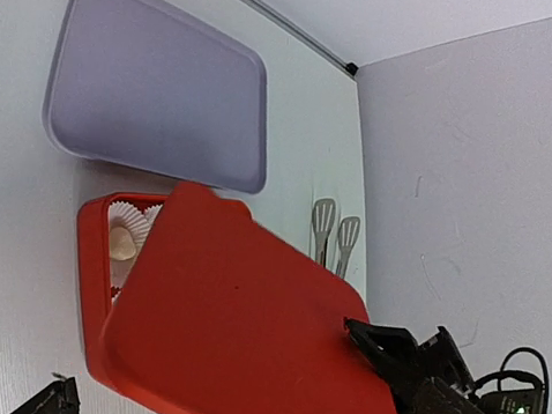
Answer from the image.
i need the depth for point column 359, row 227 77.9 centimeters
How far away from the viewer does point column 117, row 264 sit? 35.2 centimeters
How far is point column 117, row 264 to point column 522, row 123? 73.3 centimeters
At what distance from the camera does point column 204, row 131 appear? 47.5 centimeters
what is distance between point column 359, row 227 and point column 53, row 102 61.1 centimeters
